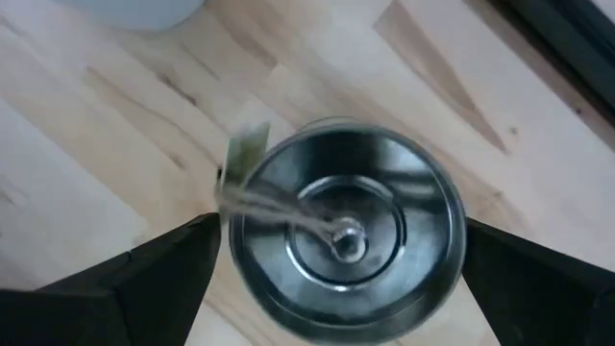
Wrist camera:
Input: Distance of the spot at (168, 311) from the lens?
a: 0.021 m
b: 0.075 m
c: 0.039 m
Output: b
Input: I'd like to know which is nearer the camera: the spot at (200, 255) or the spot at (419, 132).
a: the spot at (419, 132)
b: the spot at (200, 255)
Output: b
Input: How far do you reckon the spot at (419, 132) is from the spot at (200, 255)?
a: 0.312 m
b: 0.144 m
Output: b
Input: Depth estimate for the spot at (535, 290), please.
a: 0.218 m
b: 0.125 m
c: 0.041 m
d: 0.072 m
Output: d
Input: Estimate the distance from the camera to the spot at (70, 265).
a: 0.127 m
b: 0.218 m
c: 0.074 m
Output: b
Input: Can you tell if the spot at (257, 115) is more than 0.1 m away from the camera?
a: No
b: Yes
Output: b
